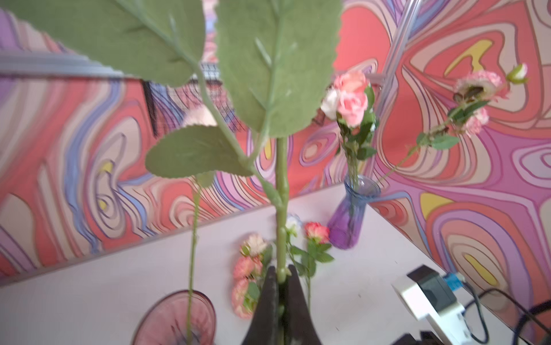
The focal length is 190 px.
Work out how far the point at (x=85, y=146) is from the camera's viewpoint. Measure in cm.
It's about 43.4 centimeters away.
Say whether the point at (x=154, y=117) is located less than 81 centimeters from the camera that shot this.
Yes
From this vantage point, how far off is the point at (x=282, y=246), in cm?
Its depth is about 8.8 centimeters.
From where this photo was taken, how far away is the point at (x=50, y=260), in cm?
Close to 50.9 centimeters.
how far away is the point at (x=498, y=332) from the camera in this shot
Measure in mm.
It's about 490 millimeters away.
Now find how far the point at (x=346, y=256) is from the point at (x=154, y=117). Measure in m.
Roughly 0.662 meters in a straight line.
